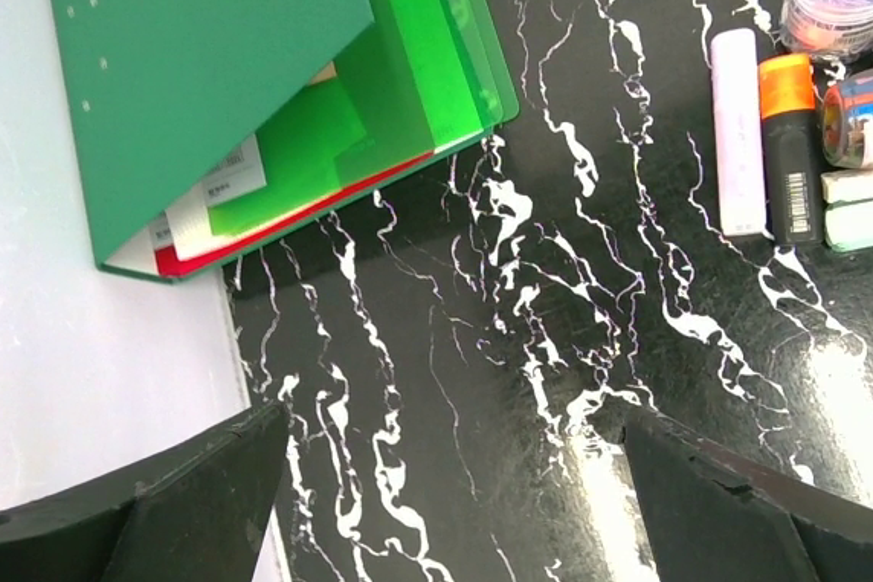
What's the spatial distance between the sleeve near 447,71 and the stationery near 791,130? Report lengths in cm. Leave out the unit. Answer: 22.4
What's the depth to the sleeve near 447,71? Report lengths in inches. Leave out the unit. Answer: 16.4
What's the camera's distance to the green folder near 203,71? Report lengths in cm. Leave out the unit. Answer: 35.4
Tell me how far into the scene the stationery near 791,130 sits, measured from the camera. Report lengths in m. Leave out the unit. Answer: 0.326
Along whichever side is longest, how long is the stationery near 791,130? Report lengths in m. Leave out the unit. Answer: 0.106
